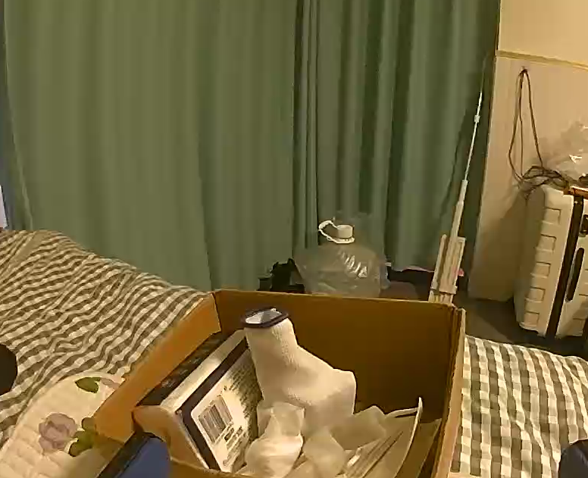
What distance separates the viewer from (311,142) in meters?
2.22

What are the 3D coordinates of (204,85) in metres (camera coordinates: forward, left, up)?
(1.571, 0.322, 0.540)

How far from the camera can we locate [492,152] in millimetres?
1911

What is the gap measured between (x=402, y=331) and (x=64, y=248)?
674mm

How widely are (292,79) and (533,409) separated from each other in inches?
78.56

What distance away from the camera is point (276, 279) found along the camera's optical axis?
2.08 m

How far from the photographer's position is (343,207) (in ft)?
7.57

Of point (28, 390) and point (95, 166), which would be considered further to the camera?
point (95, 166)

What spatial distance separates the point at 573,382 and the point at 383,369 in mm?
215

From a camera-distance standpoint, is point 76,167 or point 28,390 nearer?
point 28,390

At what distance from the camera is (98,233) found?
1.24 meters

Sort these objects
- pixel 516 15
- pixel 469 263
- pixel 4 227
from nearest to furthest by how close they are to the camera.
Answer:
pixel 4 227, pixel 516 15, pixel 469 263

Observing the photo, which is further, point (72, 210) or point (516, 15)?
point (516, 15)

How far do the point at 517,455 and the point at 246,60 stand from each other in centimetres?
174.2

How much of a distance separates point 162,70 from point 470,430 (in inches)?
52.92

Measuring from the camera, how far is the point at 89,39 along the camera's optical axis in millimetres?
1075

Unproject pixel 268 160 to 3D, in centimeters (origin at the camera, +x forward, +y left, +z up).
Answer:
(205.2, 11.6, 34.5)

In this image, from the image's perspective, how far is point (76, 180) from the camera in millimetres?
1142

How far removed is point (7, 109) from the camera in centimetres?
83.6

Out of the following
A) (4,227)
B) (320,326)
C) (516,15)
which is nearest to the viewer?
(320,326)

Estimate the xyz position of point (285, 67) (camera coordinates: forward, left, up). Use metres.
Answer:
(2.060, 0.059, 0.789)

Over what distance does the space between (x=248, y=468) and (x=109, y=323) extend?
0.34 meters

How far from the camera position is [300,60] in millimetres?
2106
